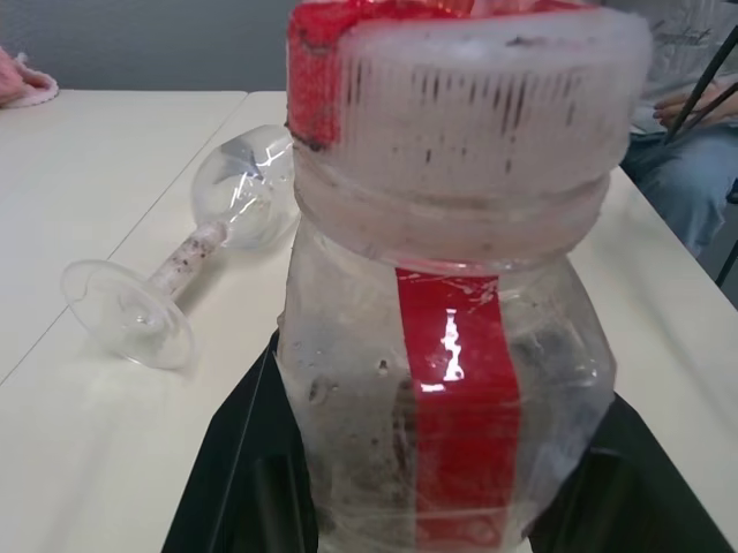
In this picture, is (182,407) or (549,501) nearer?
(549,501)

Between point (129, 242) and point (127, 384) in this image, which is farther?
point (129, 242)

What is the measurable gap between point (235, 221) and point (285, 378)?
24.3 centimetres

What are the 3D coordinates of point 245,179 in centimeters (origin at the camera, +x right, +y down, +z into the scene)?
(-8.1, -6.6, 29.7)

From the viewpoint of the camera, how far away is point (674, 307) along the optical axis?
0.266m

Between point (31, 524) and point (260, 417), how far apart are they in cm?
17.9

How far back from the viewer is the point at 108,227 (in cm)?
33.8

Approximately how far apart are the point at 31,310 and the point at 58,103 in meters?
0.446

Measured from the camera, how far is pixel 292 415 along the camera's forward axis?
0.201ft

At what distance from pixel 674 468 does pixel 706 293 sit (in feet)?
0.885

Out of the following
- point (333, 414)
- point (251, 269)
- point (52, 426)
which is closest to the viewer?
point (333, 414)

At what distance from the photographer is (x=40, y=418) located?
0.692 feet

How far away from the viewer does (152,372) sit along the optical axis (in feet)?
0.756

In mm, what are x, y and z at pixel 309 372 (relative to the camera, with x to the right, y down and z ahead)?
(-8, 13, 62)

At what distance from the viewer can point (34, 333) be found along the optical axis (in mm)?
252

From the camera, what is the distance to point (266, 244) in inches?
12.16

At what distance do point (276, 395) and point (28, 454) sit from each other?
0.654 feet

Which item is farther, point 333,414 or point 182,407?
point 182,407

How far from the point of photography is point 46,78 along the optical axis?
60.1cm

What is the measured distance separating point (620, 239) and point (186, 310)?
29.3 centimetres

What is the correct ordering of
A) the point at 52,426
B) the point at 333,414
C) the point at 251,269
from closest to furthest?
the point at 333,414, the point at 52,426, the point at 251,269

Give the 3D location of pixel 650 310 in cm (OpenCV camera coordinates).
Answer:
(16.3, 1.8, 26.3)

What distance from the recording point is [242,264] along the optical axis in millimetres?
296
